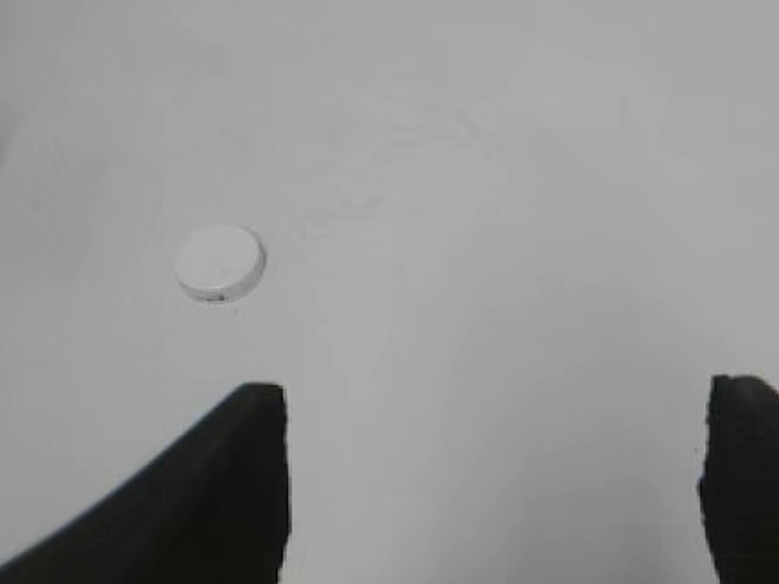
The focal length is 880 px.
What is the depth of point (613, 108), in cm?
48.1
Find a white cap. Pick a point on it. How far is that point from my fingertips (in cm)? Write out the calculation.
Where the fingertips would meet: at (502, 447), depth ~ 12.1 cm
White cap: at (222, 258), depth ~ 40.8 cm
Ahead = object depth - fingertip depth = 40.8 - 12.1 = 28.7 cm
Right of the fingertips ~ -13.2 cm
Down from the fingertips ~ -2.7 cm
Total distance = sqrt(ahead**2 + right**2 + down**2) = sqrt(28.7**2 + (-13.2)**2 + (-2.7)**2) = 31.7 cm
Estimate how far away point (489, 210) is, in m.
0.437
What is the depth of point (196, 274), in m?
0.403
